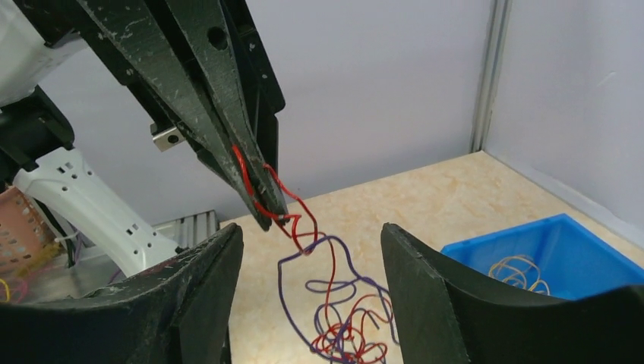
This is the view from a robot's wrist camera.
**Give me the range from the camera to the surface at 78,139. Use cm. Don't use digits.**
sixty-two centimetres

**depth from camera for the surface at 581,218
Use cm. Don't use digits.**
sixty-four centimetres

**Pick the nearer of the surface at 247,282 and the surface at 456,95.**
the surface at 247,282

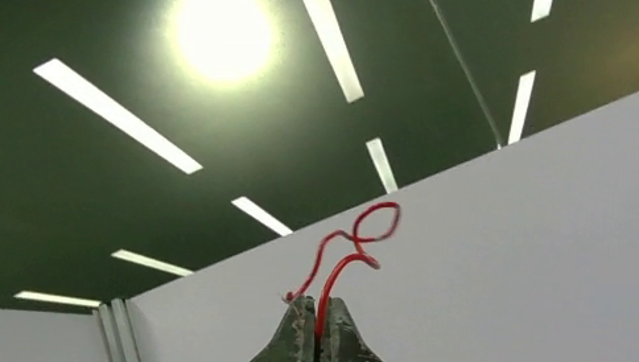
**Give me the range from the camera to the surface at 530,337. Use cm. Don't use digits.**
sixty-three centimetres

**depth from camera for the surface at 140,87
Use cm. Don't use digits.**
eighty-two centimetres

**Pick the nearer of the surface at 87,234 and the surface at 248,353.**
the surface at 248,353

